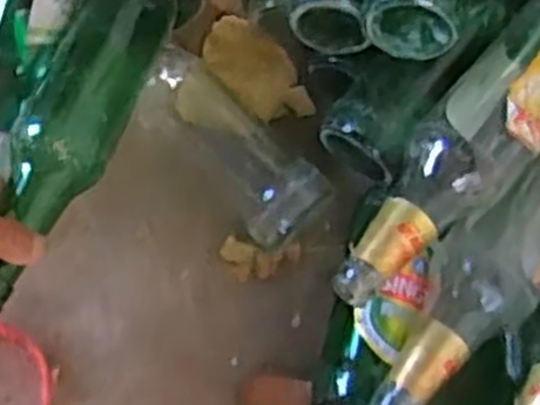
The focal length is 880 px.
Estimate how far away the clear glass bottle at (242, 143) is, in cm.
69.0
